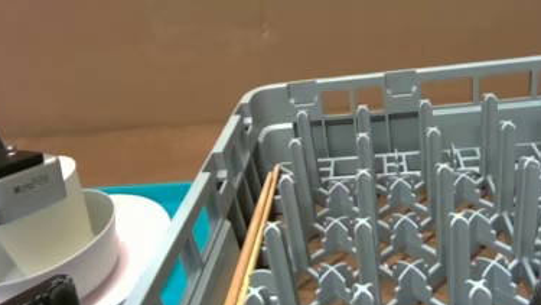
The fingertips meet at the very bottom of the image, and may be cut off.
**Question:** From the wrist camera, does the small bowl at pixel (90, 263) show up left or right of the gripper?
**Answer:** left

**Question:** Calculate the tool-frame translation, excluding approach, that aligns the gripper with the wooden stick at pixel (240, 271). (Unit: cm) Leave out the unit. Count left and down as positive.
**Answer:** (4.6, 16.2)

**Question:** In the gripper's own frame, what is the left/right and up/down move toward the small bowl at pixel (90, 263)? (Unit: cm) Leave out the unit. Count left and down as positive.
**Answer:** (16.3, 16.9)

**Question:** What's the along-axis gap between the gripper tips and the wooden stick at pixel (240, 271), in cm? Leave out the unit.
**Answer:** 19.3

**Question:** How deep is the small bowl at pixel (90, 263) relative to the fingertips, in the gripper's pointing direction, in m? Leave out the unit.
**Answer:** 0.207

